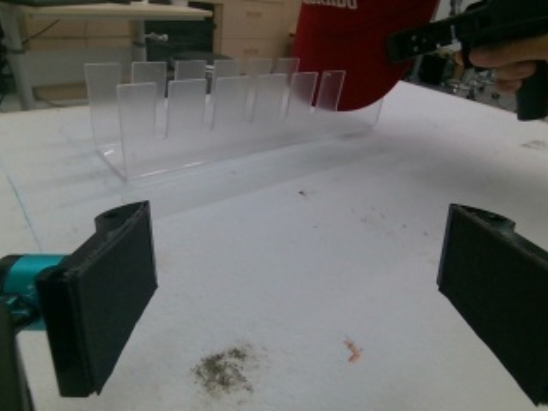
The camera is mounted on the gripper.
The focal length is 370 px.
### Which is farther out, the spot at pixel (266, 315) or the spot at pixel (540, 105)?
the spot at pixel (540, 105)

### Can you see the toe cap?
no

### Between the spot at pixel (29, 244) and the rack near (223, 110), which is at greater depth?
the rack near (223, 110)

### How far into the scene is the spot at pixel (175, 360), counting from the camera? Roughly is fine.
15 cm

